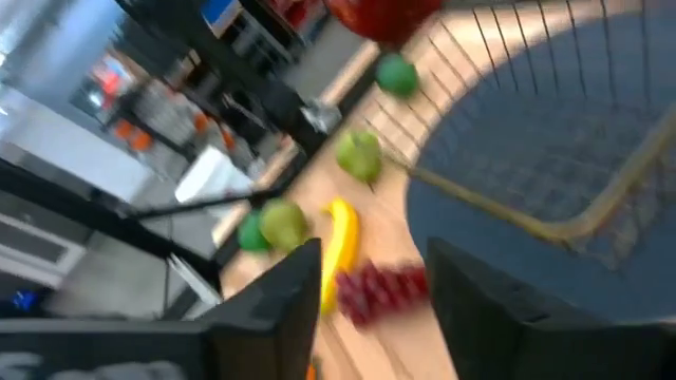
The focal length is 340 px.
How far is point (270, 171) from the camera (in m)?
0.832
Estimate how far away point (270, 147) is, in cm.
339.4
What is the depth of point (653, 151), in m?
0.187
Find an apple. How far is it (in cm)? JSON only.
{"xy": [357, 147], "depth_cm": 53.5}
